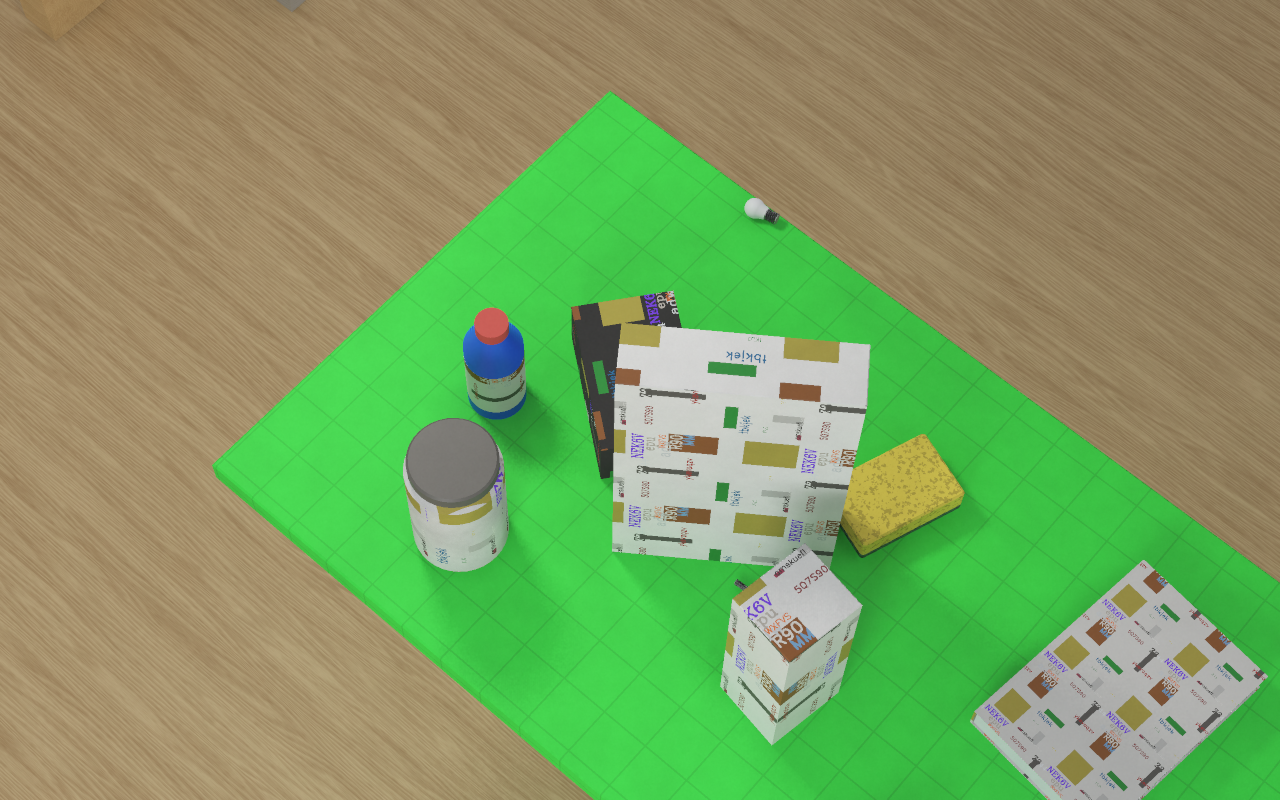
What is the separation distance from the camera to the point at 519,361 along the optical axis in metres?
2.053

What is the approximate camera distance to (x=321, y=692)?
2.802 m

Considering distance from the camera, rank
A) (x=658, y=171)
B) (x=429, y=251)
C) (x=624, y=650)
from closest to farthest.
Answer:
(x=624, y=650), (x=658, y=171), (x=429, y=251)

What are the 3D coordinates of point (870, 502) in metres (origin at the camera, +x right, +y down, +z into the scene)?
(0.205, 0.091, 2.061)

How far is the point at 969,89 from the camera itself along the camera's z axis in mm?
3217

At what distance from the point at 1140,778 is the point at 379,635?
1153 mm

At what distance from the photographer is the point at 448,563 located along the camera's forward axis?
203.6cm

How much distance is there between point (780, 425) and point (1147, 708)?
1.435 feet

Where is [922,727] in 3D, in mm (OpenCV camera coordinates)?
(243, 282, 1998)

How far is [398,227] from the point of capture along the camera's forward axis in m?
3.100

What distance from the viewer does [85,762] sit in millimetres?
2757

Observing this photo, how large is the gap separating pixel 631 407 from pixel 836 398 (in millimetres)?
161

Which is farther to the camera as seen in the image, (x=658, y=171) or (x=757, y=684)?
(x=658, y=171)

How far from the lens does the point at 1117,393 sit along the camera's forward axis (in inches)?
118.32

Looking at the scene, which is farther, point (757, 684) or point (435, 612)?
point (435, 612)

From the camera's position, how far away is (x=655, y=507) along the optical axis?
197.4cm

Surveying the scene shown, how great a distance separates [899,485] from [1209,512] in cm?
99.3
